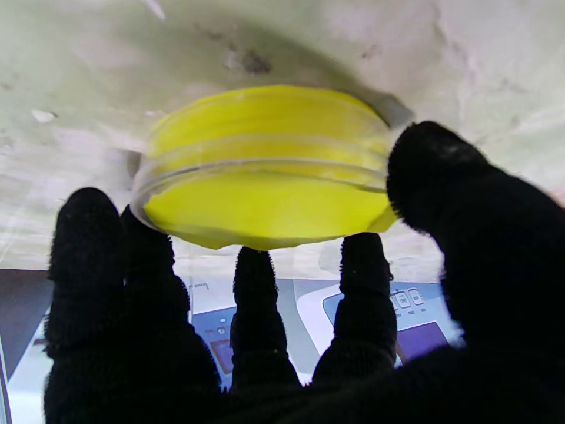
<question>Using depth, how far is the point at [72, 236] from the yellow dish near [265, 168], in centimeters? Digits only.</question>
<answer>5.5</answer>
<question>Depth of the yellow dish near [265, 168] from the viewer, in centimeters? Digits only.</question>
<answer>7.4</answer>
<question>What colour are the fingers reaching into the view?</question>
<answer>The fingers are black.</answer>
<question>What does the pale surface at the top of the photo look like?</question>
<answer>It looks mottled and blotchy, with some darker smudges and small white flecks.</answer>
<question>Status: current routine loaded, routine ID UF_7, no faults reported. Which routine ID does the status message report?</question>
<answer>The status message reports routine ID UF_7.</answer>
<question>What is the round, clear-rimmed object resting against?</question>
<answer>A pale, mottled surface</answer>
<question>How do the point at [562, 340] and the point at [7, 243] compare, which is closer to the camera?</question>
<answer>point at [562, 340]</answer>
